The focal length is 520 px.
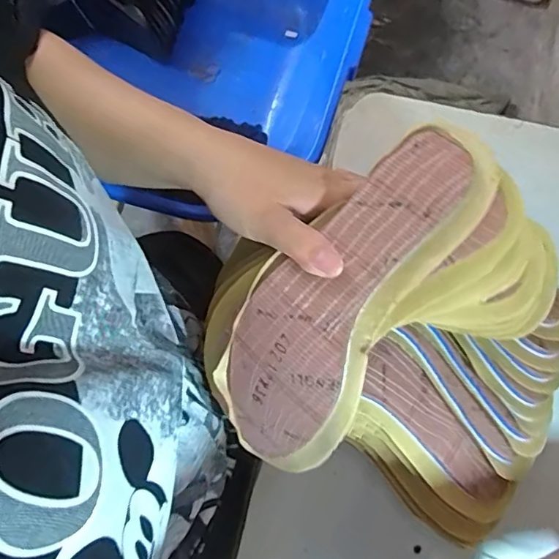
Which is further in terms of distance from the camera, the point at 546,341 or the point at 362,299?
the point at 546,341

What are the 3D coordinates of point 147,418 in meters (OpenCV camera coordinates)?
(-0.064, 0.068, 0.254)

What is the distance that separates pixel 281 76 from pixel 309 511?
0.605 metres

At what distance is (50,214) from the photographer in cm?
23.5

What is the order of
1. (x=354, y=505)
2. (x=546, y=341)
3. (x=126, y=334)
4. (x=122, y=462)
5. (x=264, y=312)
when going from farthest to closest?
(x=354, y=505) → (x=546, y=341) → (x=264, y=312) → (x=126, y=334) → (x=122, y=462)

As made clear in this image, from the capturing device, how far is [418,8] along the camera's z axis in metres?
1.569

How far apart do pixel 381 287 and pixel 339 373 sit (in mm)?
55

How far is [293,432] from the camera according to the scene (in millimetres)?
317

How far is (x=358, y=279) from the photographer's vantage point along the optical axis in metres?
0.301

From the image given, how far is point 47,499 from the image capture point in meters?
0.179

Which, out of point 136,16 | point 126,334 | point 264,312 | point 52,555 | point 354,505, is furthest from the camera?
point 136,16

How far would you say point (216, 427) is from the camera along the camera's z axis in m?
0.386

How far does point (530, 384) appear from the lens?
37.7 centimetres

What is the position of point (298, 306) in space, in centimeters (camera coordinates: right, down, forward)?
(1.1, 1.6, 30.6)

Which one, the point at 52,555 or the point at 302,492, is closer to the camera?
the point at 52,555

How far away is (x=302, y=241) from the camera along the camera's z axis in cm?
30.6

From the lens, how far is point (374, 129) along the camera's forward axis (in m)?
0.539

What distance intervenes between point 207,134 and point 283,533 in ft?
1.014

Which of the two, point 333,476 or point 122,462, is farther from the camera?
point 333,476

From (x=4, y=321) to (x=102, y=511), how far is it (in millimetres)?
90

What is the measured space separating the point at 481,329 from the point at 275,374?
0.143 metres

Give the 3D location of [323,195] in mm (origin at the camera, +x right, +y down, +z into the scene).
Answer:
(29, -55, 340)

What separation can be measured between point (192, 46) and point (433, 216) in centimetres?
61.6
